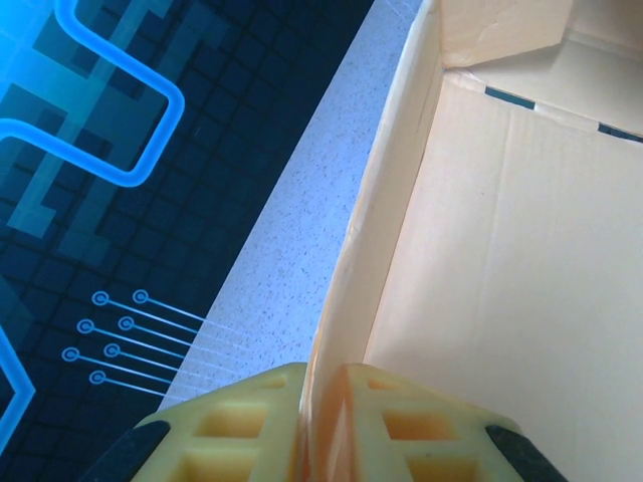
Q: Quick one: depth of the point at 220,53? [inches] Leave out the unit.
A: 18.2
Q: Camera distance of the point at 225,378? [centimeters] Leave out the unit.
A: 38.9
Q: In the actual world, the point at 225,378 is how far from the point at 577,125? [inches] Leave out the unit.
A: 14.1
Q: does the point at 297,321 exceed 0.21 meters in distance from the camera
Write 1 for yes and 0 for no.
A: 1
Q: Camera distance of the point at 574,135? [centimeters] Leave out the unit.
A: 15.0
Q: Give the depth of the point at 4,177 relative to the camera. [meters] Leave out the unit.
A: 0.397
